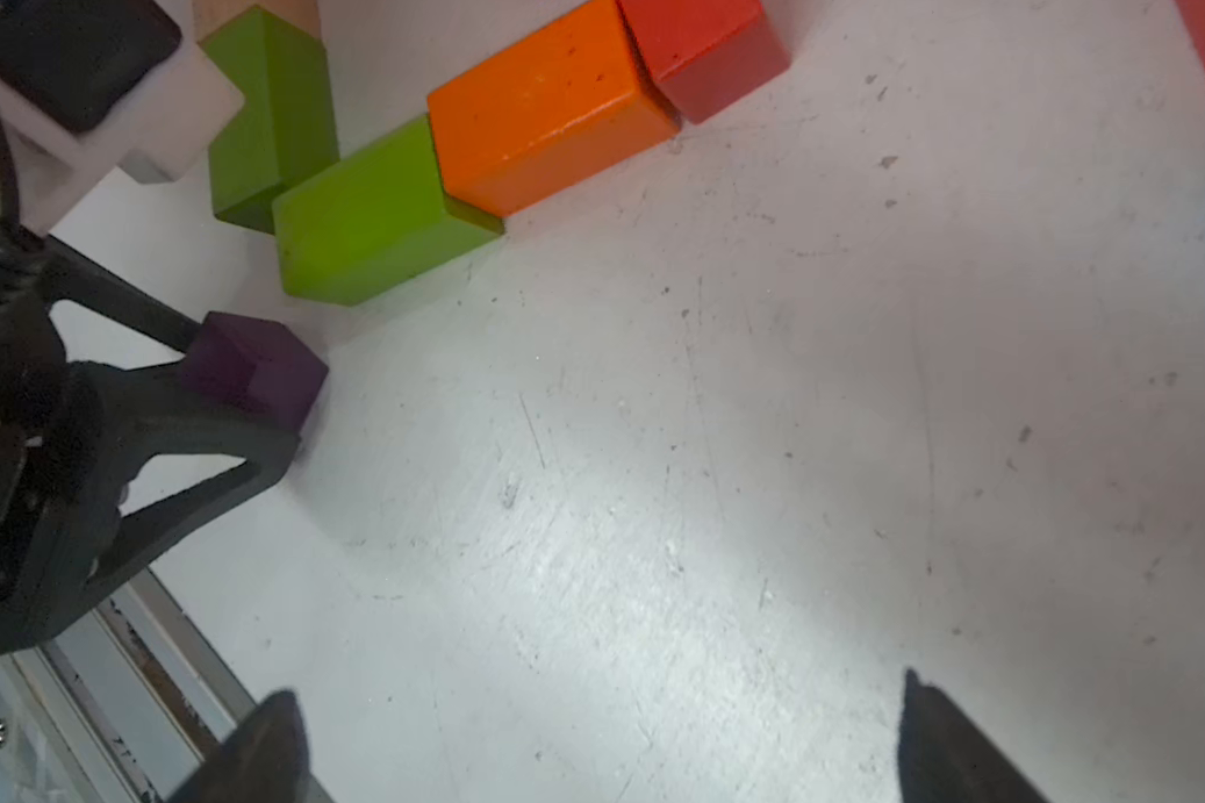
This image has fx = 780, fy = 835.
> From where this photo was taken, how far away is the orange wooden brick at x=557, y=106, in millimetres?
201
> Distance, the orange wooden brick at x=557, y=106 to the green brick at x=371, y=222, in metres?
0.065
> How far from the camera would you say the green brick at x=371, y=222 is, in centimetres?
22.4
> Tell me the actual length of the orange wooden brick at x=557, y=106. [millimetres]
61
